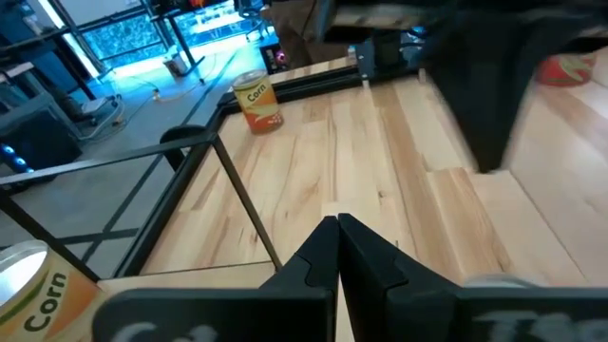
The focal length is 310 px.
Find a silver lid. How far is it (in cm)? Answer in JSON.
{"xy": [22, 256], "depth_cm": 21.7}
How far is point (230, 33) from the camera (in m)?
4.051
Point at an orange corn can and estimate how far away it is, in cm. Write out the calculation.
Pixel: (254, 91)
Edges: (246, 72), (269, 130)
Size in pixels = √((269 - 246)² + (130 - 72)²) = 62 px
Physical size ≈ 11.1 cm
Depth = focal length · physical size / size in pixels = 310 · 11.1 / 62 = 55.5 cm
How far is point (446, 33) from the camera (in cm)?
15.6
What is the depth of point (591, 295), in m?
0.035
